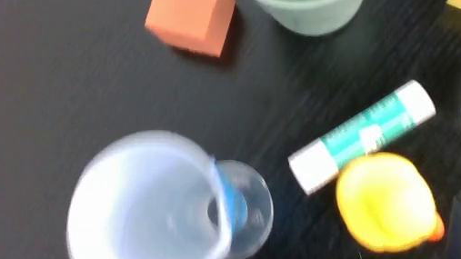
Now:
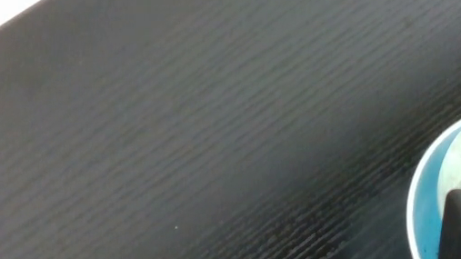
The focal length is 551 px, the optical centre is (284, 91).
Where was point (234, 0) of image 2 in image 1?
out of view
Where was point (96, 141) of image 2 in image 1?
out of view
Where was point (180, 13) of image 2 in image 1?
out of view
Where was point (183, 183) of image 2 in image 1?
out of view
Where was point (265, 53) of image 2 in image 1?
out of view
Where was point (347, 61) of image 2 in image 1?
out of view
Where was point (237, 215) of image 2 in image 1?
out of view
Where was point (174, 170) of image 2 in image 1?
out of view
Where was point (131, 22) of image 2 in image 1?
out of view
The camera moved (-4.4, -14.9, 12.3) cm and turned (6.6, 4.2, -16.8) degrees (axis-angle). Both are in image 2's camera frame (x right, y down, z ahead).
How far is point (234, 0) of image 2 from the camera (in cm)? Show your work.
Same point in image 1: out of view, so can't triangulate
Estimated depth ≈ 30.9 cm
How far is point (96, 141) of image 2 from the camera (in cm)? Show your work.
Same point in image 1: out of view, so can't triangulate
Estimated depth ≈ 27.8 cm
